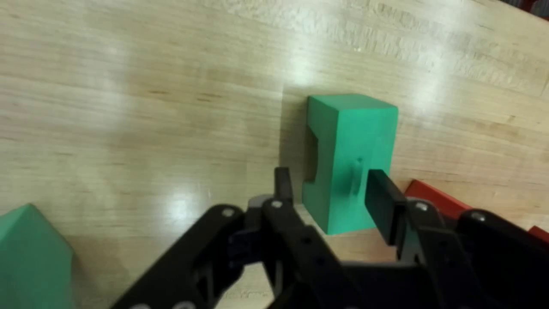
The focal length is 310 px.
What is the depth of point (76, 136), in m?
0.156
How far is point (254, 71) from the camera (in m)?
0.172
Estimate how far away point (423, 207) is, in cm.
12.5
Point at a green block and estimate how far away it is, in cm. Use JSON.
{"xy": [351, 120], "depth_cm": 15.6}
